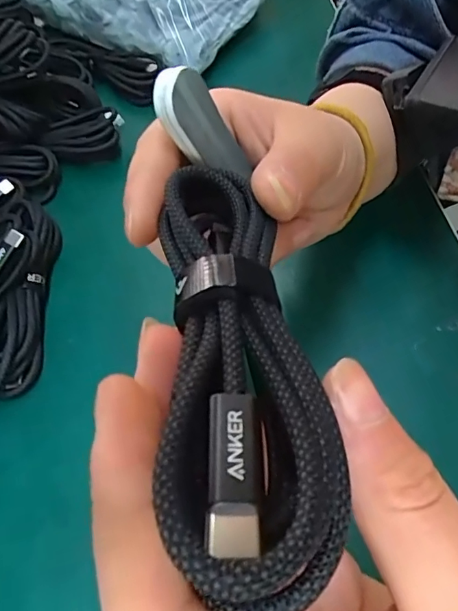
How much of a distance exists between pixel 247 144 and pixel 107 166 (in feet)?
0.689

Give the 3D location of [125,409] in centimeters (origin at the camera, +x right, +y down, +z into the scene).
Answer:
(-1.8, 1.8, 8.9)

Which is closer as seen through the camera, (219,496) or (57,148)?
(219,496)

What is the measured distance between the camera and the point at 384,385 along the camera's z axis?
254mm

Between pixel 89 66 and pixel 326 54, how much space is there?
0.195m

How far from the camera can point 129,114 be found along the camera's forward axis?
383 millimetres

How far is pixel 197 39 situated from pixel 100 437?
0.373m

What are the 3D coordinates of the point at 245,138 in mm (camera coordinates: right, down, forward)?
(6, -61, 173)

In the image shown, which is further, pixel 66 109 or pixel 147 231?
pixel 66 109

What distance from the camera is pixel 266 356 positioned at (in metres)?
0.099

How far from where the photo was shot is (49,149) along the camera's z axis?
1.110ft

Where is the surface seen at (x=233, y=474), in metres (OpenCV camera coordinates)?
(0.001, 0.026, 0.078)

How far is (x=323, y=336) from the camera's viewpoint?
265mm

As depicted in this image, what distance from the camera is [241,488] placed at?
0.250 ft

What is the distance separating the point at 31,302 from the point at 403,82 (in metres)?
0.226

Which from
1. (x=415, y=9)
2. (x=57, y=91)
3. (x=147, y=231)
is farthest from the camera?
(x=57, y=91)

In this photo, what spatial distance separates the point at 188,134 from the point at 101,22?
338 mm

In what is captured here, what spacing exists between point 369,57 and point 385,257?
4.62 inches

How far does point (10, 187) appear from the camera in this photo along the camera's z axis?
0.309 meters

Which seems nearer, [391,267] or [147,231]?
[147,231]

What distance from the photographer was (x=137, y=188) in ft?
0.467

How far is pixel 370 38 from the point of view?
275mm

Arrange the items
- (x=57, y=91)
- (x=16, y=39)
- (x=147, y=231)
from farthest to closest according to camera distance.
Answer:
(x=57, y=91)
(x=16, y=39)
(x=147, y=231)
